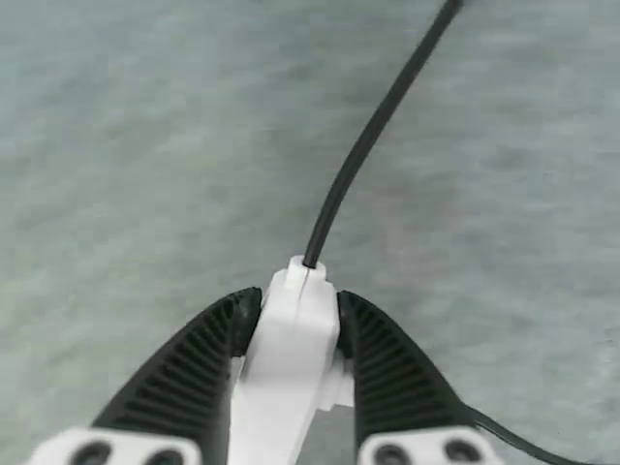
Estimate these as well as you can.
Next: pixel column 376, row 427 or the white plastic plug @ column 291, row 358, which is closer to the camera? Pixel column 376, row 427.
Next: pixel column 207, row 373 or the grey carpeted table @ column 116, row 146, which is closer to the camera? Pixel column 207, row 373.
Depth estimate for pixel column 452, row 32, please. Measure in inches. 7.4 in.
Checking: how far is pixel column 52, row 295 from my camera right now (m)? 0.204 m.
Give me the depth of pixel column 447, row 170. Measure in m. 0.194 m.
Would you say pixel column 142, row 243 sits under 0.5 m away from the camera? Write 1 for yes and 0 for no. 1
